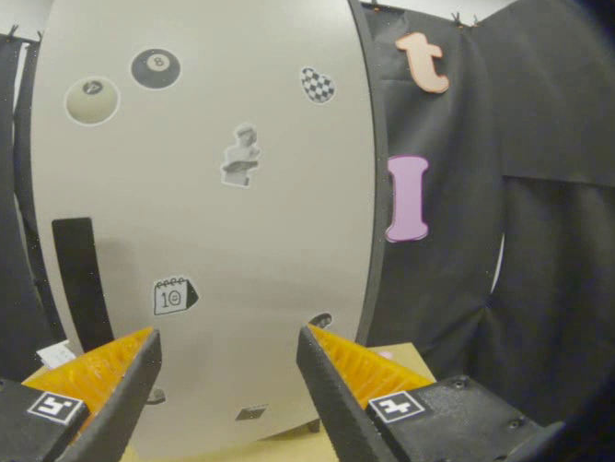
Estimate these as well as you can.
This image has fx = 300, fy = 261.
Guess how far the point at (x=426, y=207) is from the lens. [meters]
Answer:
About 0.871 meters from the camera.
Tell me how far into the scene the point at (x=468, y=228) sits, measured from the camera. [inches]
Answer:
I'd estimate 35.3 inches.
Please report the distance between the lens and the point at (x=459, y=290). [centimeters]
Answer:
About 93.6 centimeters.
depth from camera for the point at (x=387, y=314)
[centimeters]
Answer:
The camera is 92.0 centimeters from the point at (x=387, y=314).
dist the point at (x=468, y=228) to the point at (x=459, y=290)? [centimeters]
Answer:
Somewhere around 24.6 centimeters.
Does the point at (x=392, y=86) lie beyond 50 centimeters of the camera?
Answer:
yep
